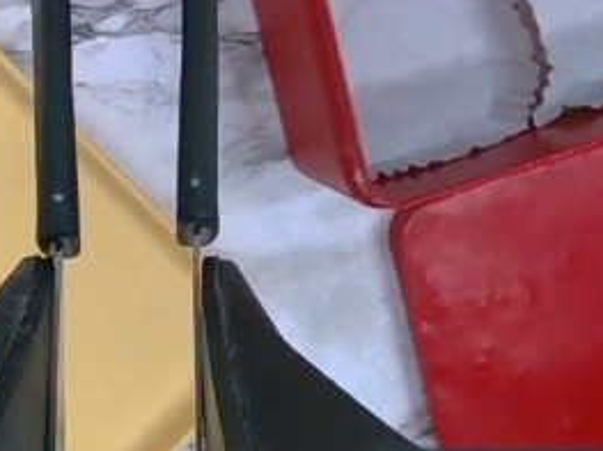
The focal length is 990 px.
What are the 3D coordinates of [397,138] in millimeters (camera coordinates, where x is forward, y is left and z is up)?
(348, -32, 30)

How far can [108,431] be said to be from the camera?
0.339m

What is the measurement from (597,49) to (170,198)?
0.531ft

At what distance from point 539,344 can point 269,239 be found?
113 millimetres

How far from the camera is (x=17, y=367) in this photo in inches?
3.87

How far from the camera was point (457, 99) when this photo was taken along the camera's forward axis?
0.352 m

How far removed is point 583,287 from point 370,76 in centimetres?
11.8

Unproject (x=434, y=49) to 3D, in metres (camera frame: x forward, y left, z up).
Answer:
(0.345, -0.045, 0.061)

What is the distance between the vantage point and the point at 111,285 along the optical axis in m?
0.329

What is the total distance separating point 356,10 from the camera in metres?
0.329

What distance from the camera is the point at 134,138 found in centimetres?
32.4

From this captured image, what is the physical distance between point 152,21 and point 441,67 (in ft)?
0.332

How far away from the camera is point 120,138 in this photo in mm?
323

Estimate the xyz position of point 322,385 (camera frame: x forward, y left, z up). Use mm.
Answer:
(96, -2, -15)

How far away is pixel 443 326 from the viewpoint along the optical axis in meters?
0.371

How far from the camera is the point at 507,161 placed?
0.306 meters
